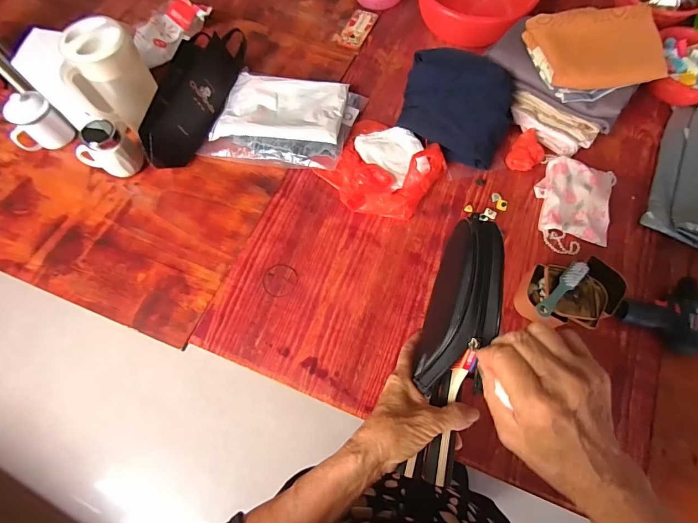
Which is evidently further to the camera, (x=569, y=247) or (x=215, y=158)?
(x=215, y=158)

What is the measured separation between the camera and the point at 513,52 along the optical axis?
0.861 metres

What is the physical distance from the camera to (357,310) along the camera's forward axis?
762mm

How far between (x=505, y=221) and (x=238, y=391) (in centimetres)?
98.0

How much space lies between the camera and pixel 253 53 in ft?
3.553

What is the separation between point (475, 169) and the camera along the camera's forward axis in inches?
34.89

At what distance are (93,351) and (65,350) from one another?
0.108 meters

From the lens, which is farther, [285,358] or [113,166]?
[113,166]

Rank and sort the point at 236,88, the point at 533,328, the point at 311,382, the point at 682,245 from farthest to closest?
1. the point at 236,88
2. the point at 682,245
3. the point at 311,382
4. the point at 533,328

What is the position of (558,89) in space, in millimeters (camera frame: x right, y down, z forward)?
(469, -382, 798)

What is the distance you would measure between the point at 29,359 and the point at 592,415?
1.728 metres

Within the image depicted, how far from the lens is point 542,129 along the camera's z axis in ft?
2.892

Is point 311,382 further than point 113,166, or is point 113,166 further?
point 113,166

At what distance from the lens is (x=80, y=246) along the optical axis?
844 mm

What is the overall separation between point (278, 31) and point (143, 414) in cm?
130.5

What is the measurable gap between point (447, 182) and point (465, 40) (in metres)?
0.477

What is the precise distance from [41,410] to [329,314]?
4.088 ft

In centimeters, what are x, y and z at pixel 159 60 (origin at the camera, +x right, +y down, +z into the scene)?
(-52.4, -55.6, 105.4)

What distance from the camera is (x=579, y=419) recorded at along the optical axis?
21.1 centimetres

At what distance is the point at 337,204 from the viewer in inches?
33.82

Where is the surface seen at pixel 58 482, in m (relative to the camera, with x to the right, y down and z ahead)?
(-0.973, 0.746, 1.243)

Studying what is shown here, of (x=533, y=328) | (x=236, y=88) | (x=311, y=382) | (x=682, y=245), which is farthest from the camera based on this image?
(x=236, y=88)

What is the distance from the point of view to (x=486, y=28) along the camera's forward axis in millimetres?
1019
